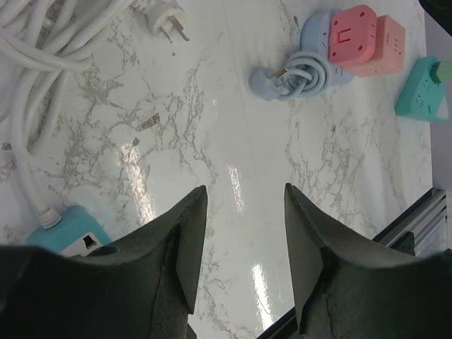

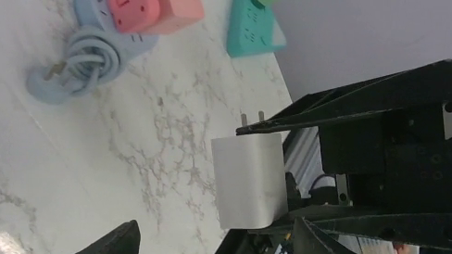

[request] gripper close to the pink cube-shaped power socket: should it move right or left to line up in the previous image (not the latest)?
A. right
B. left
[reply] A
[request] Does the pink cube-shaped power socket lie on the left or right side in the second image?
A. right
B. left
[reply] B
